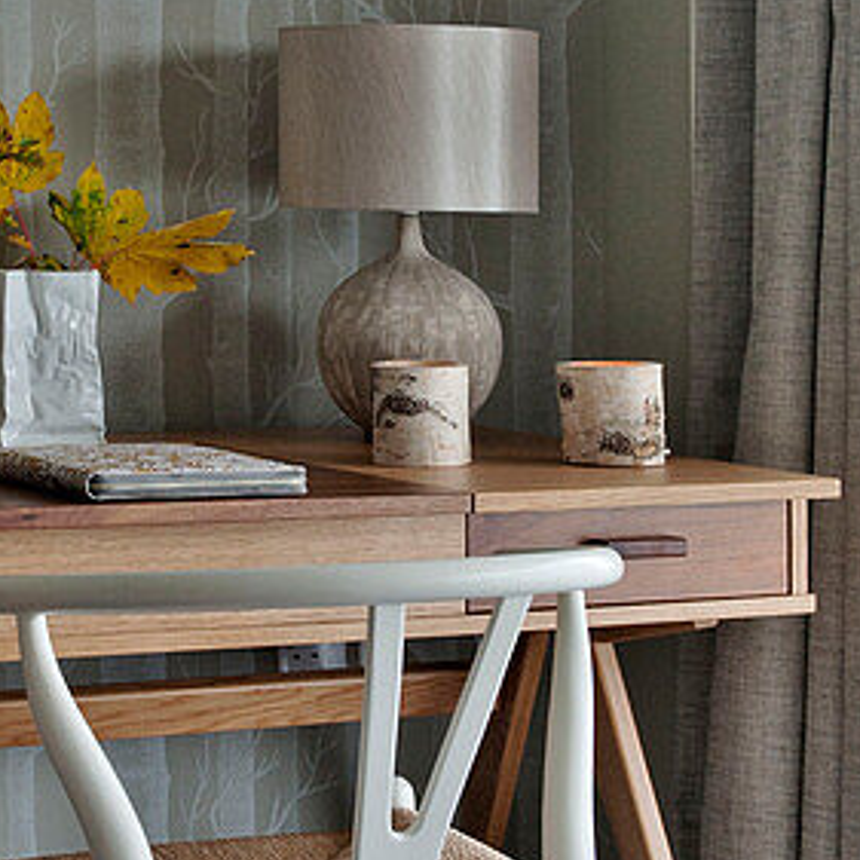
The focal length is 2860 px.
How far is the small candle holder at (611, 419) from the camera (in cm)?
300.8
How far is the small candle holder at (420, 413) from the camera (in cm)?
292.2
